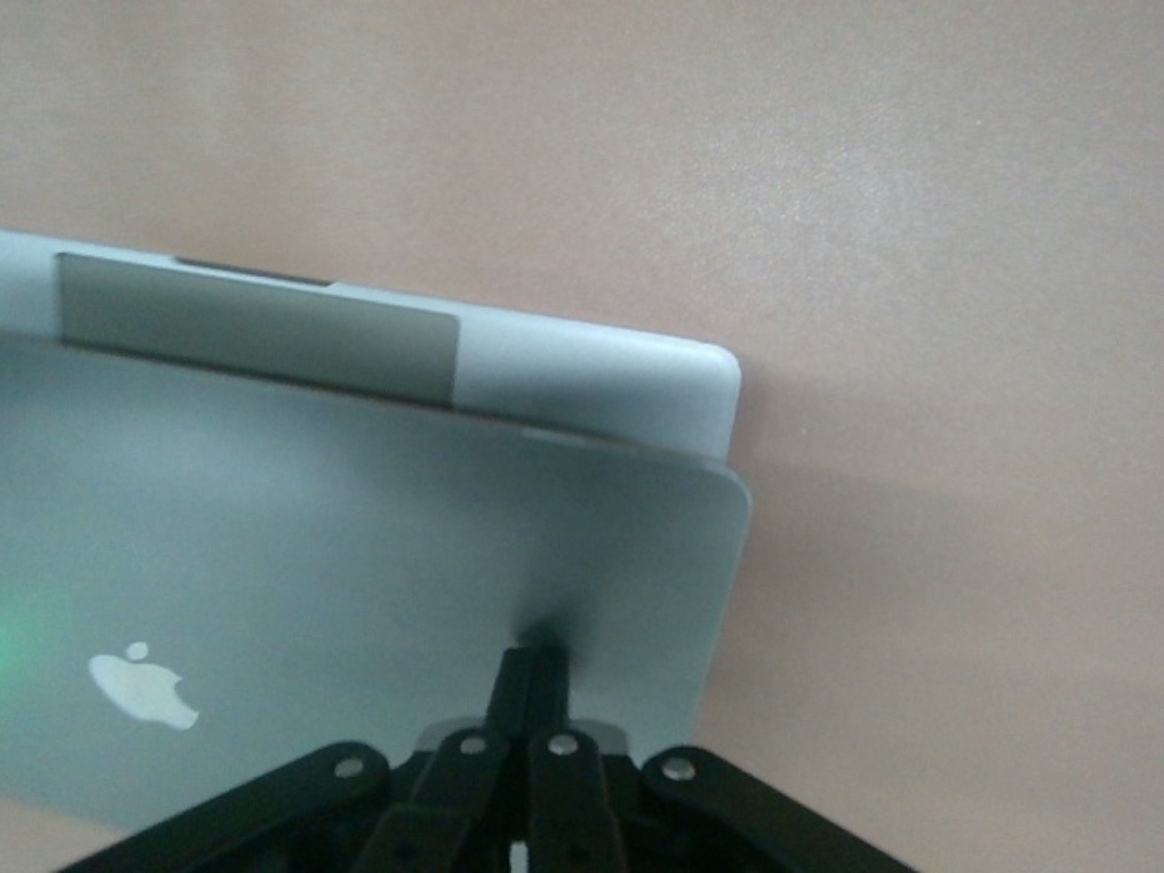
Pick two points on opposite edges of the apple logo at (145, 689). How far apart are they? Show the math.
Physical span ≈ 3.4 cm
Edges: (107, 655), (188, 728)
Span in pixels = √((188 − 107)² + (728 − 655)²) = 109 px
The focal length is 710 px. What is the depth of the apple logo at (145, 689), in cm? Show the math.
Depth = focal length × physical span / span in pixels = 710 × 3.4 / 109 = 22.1 cm
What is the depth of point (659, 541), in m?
0.178
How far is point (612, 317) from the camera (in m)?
0.211
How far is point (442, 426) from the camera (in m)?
0.178
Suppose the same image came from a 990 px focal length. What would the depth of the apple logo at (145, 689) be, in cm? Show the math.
Depth = focal length × physical span / span in pixels = 990 × 3.4 / 109 = 30.9 cm
